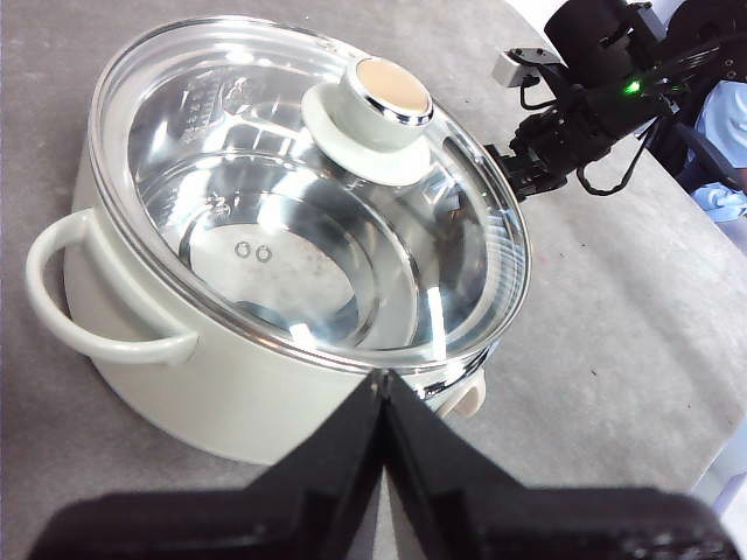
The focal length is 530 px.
The gripper tips — how far from the pot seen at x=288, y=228, in cm? Answer: 30.4cm
